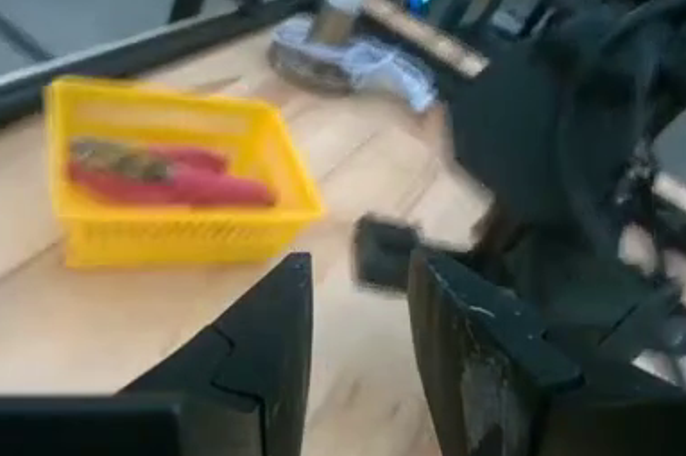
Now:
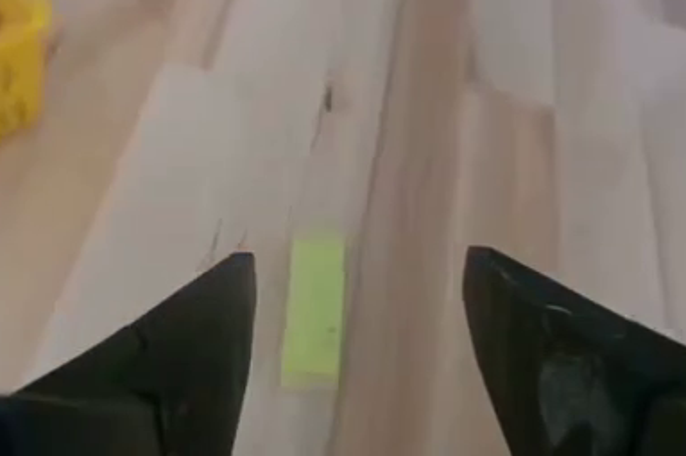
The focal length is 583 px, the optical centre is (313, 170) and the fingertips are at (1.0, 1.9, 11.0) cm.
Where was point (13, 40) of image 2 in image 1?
[297, 217]
